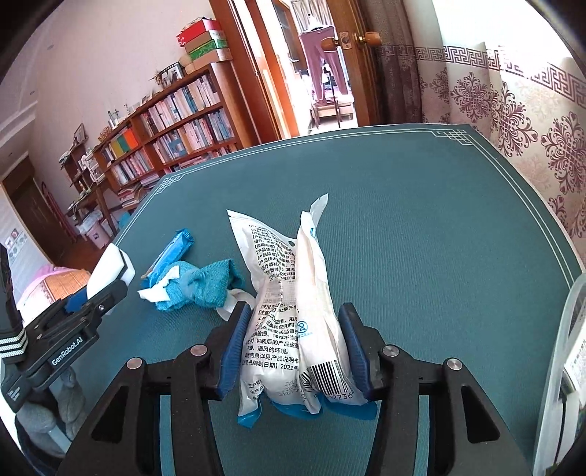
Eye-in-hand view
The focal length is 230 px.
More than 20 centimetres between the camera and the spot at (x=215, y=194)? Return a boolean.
True

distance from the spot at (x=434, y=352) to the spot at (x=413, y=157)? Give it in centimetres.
Roughly 26.9 centimetres

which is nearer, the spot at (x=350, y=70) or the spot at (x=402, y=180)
The spot at (x=402, y=180)

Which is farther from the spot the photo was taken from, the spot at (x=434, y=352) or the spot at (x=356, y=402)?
The spot at (x=434, y=352)

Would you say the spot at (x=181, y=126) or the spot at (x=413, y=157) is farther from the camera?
The spot at (x=181, y=126)

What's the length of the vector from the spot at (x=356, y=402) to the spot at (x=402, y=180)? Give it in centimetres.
Roughly 25.8 centimetres

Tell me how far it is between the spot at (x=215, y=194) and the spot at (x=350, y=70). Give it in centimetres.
Roughly 50.9 centimetres

